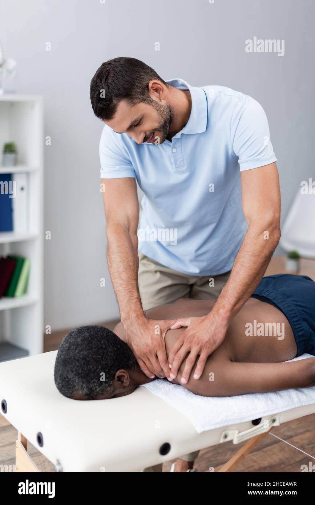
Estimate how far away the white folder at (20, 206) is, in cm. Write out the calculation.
Edges: (20, 173), (20, 233)
Real span ≈ 31.8 cm
Apparent span = 233 − 173 = 60 px
Focal length ≈ 540 px
Distance = focal length × real span / apparent span = 540 × 31.8 / 60 = 286.2 cm
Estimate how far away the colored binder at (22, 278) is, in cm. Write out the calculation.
Edges: (28, 259), (17, 297)
Real span ≈ 21.4 cm
Apparent span = √((28 − 17)² + (297 − 259)²) = 40 px
Distance = focal length × real span / apparent span = 540 × 21.4 / 40 = 288.9 cm
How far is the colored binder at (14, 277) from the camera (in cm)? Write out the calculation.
Edges: (16, 256), (12, 297)
Real span ≈ 22.3 cm
Apparent span = √((16 − 12)² + (297 − 256)²) = 41 px
Distance = focal length × real span / apparent span = 540 × 22.3 / 41 = 293.7 cm
